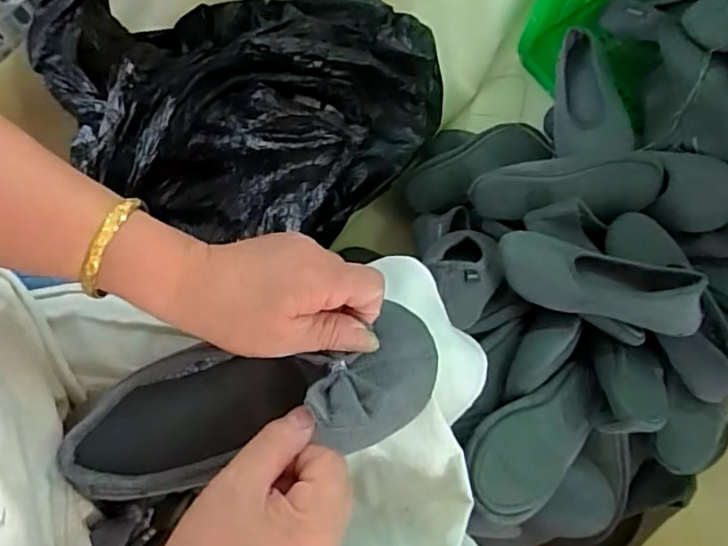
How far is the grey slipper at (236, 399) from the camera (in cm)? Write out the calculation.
Edges: (57, 453), (437, 362)
True span across the line of sight: about 24.0 cm
Apparent span = sqrt((437 - 57)^2 + (453 - 362)^2) = 391 px
Focal length: about 580 px
Depth = focal length * true span / apparent span = 580 * 24.0 / 391 = 35.6 cm
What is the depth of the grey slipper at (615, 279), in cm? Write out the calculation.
Edges: (502, 262), (701, 310)
True span across the line of sight: about 23.5 cm
Apparent span = sqrt((701 - 502)^2 + (310 - 262)^2) = 205 px
Depth = focal length * true span / apparent span = 580 * 23.5 / 205 = 66.5 cm
